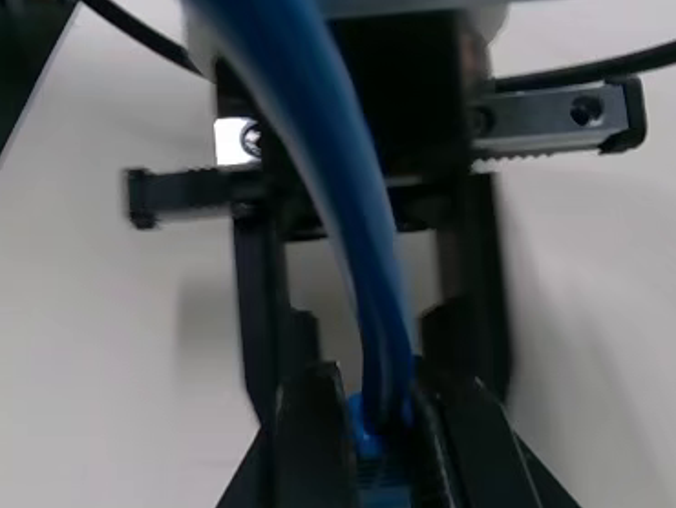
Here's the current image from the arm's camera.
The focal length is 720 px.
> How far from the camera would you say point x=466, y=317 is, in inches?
5.1 in.
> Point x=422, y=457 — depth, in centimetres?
7.6 cm.
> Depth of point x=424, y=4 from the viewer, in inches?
3.4 in.
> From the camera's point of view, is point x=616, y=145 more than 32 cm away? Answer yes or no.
No.
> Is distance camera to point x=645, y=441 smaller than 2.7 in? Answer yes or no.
No.
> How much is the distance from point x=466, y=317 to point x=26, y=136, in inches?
6.7 in.
